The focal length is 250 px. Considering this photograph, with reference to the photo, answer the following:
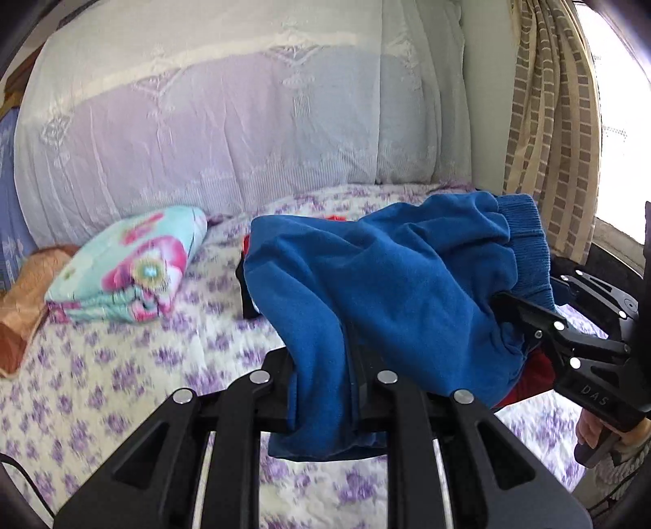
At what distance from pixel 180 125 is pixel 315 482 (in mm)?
900

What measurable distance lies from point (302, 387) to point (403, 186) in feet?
2.83

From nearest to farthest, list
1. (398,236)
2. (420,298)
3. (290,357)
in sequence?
(290,357), (420,298), (398,236)

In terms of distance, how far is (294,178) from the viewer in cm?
75.2

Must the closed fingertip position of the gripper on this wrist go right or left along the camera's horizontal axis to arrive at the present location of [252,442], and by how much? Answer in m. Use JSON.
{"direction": "left", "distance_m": 0.018}

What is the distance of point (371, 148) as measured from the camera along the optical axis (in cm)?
73.0

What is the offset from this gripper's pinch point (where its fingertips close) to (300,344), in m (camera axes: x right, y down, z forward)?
(-0.008, -0.005, -0.037)

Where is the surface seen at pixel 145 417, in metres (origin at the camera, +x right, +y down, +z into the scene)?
(-0.253, 0.214, 0.242)

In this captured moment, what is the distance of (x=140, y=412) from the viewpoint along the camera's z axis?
24.7 cm

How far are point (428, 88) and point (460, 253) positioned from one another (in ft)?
2.94

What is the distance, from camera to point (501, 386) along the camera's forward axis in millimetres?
109

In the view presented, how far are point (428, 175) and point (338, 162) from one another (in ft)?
1.20

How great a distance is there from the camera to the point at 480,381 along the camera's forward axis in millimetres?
112

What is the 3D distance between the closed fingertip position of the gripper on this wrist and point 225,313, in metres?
0.40

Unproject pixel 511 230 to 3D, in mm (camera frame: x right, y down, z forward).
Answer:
(121, -24, 126)

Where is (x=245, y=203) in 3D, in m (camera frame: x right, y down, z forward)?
(-0.255, -0.215, 0.786)

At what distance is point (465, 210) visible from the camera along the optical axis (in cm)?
13.3

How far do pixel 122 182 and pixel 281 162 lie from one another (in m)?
0.56

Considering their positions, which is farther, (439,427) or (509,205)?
(509,205)

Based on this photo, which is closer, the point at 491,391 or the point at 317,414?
the point at 317,414

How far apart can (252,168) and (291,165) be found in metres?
0.12

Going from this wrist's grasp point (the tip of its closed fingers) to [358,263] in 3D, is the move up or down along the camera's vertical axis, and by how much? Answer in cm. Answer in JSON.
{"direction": "up", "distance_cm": 3.7}

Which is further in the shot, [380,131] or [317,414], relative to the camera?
[380,131]

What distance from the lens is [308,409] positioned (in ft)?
0.27

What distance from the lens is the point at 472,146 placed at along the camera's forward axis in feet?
2.62

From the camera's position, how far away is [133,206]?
2.165ft

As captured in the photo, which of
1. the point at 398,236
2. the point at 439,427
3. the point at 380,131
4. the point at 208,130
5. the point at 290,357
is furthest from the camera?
the point at 380,131
